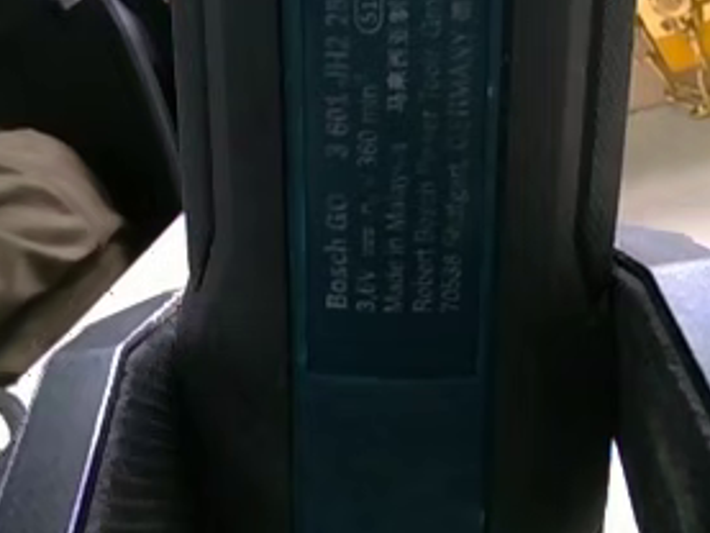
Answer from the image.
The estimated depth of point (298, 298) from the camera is 7 centimeters.
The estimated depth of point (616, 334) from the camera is 8 centimeters.
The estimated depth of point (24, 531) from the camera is 6 centimeters.
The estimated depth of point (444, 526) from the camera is 8 centimeters.
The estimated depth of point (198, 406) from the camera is 8 centimeters.
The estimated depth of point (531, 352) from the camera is 7 centimeters.
